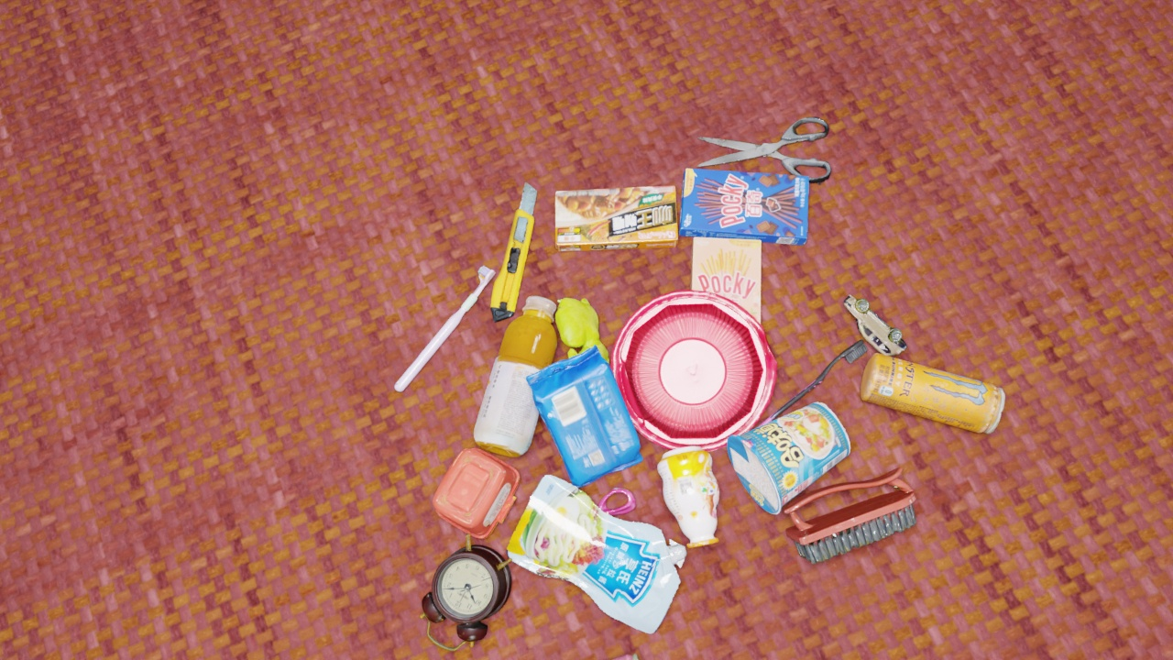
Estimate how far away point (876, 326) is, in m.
0.979
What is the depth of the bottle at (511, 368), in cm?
99.0
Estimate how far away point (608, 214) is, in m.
1.049
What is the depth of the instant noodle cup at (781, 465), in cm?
93.9
